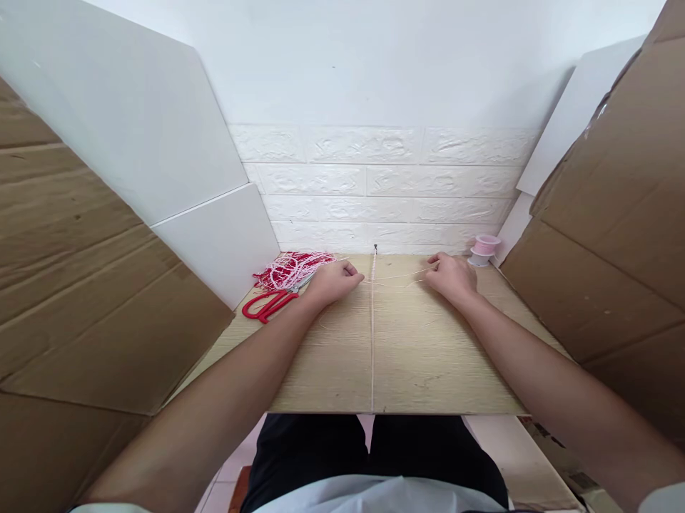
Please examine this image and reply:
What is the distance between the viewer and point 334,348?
0.338m

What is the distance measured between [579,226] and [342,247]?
446mm

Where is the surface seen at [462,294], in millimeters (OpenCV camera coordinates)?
(192, 80, 334)

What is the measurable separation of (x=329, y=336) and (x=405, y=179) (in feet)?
1.278

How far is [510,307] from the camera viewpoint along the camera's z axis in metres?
0.368

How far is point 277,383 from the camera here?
0.935 ft

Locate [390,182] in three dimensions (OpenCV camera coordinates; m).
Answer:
(0.093, -0.189, 0.422)

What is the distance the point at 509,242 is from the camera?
1.382ft

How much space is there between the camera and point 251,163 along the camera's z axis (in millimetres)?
438

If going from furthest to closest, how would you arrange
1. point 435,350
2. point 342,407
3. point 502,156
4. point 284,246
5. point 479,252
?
point 284,246, point 479,252, point 502,156, point 435,350, point 342,407

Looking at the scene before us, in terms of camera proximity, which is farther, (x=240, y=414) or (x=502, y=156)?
(x=502, y=156)

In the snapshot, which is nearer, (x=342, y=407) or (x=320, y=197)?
(x=342, y=407)

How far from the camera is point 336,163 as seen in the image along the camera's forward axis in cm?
41.2

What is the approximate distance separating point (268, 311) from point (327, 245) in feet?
0.803

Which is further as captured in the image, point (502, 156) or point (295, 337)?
point (502, 156)

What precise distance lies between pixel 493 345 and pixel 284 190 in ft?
1.633

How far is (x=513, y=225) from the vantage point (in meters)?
0.413

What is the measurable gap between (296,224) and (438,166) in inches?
13.20

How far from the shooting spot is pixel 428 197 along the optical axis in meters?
0.434

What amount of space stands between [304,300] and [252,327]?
0.390 ft

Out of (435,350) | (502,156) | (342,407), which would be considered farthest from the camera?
(502,156)

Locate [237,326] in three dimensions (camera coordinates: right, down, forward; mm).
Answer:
(-169, 152, 400)

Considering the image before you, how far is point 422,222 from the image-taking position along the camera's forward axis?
478mm
